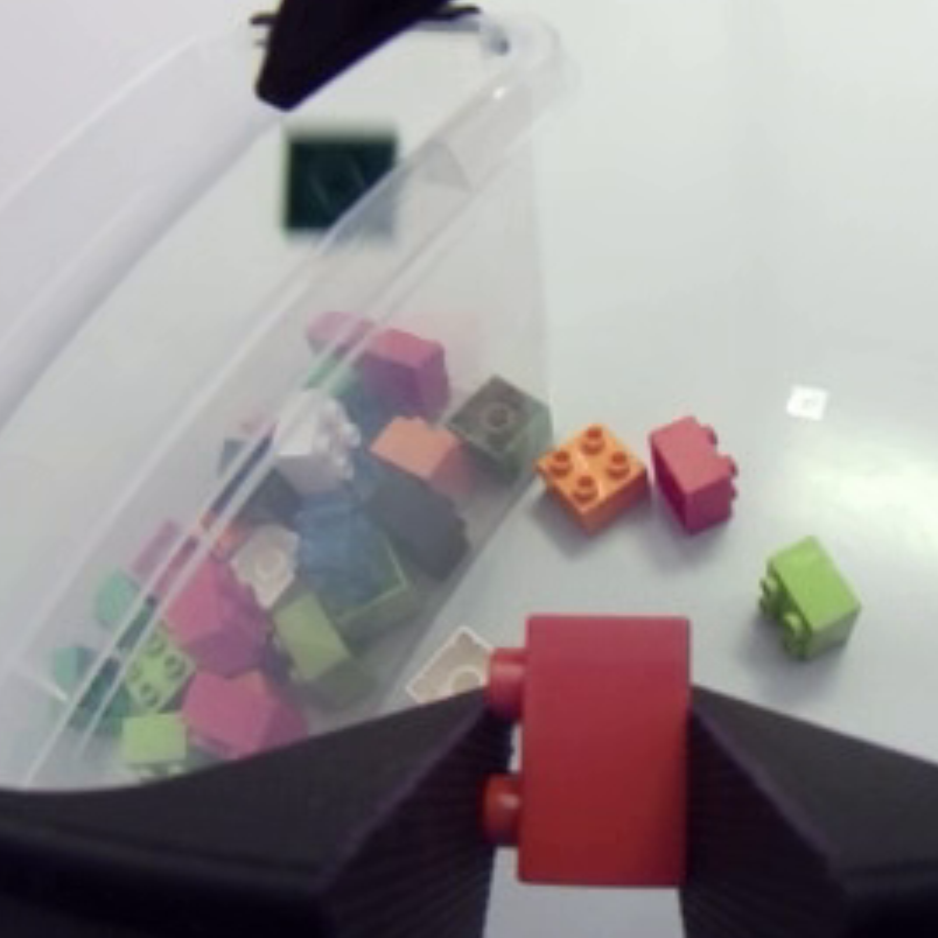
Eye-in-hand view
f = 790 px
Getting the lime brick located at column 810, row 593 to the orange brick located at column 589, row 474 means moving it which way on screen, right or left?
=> left
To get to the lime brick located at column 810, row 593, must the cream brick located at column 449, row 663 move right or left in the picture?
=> right
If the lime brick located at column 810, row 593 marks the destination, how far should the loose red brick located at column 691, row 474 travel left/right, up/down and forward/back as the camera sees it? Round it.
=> 4 centimeters right, then 4 centimeters down, then 3 centimeters back
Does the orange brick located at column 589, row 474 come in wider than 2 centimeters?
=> yes
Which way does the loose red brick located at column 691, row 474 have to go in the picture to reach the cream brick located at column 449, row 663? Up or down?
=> down
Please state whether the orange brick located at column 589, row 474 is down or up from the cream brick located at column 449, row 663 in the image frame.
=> up
